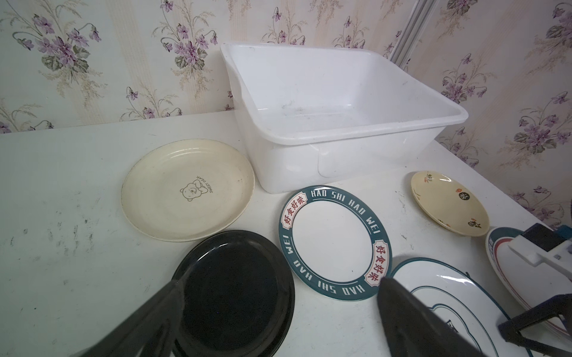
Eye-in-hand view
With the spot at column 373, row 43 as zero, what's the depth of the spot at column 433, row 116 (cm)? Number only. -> -22.6
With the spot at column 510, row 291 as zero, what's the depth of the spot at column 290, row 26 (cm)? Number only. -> 20.2
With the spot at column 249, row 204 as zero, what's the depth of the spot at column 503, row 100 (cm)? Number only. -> 16.9
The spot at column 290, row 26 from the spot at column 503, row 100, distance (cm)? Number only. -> 57.8
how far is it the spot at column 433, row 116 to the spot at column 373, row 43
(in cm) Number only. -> 36.1
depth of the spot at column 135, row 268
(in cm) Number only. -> 25.9
